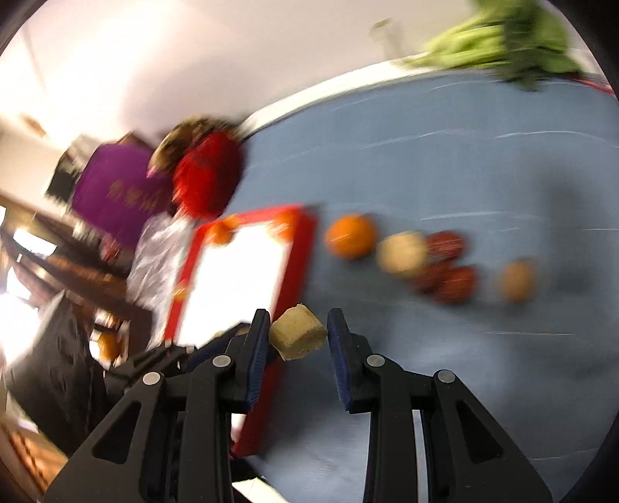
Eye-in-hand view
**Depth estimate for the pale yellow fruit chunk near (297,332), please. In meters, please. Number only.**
0.111

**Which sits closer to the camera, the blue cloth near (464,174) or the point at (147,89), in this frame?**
blue cloth near (464,174)

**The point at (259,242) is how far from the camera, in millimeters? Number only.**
287

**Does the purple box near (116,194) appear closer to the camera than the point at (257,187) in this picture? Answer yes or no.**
No

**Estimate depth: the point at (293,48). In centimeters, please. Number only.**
24.4

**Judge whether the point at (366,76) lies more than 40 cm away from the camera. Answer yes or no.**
No

